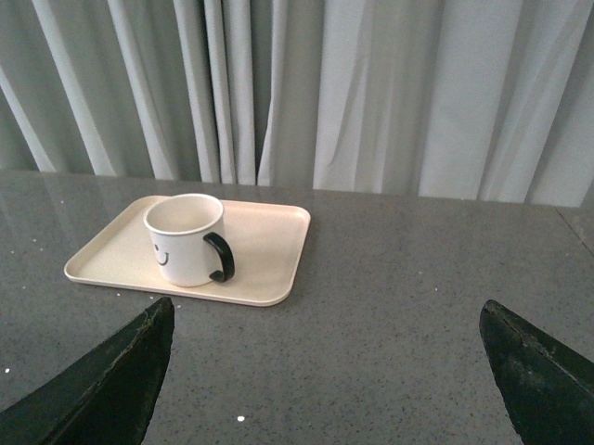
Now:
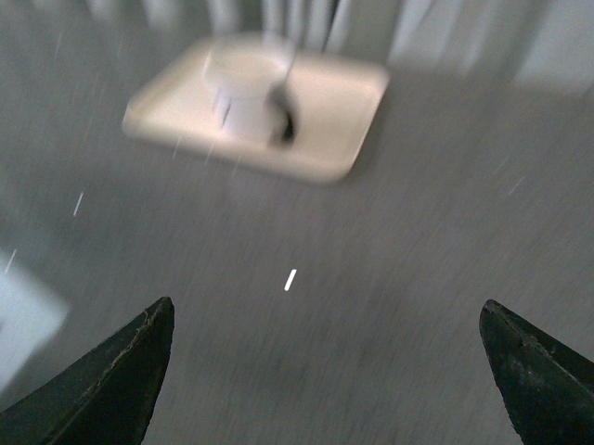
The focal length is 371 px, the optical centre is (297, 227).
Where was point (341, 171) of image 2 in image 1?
[281, 293]
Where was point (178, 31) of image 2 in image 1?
[120, 185]
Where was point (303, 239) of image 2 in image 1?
[252, 366]
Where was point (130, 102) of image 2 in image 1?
[71, 255]
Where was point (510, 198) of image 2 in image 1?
[437, 294]
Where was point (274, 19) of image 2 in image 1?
[207, 168]
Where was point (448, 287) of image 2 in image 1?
[399, 390]
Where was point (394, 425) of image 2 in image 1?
out of view
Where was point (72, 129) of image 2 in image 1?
[8, 288]
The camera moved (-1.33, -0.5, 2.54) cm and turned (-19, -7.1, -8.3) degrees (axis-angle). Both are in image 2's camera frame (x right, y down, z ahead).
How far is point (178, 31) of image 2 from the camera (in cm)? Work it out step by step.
In image 1: (120, 185)
Lens distortion: small
Without the rotation = (120, 185) rotated by (19, 7.1, 8.3) degrees = (175, 32)
Disparity in x = 175 − 178 = -3 px, too small to triangulate
Estimated depth ≈ 70.2 cm
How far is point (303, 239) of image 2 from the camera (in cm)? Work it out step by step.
In image 1: (252, 366)
Lens distortion: small
Without the rotation = (252, 366) rotated by (19, 7.1, 8.3) degrees = (290, 233)
Disparity in x = 290 − 303 = -13 px
Pixels from centre = 290 − 297 = -7 px
Depth = (focal length × move right − pixels from centre × move ahead) ÷ disparity = (371 × (-1.33) − (-7) × 2.54) ÷ (-13) = (-493.43 − (-17.78)) ÷ (-13) = -475.65 ÷ (-13) = 36.6 cm
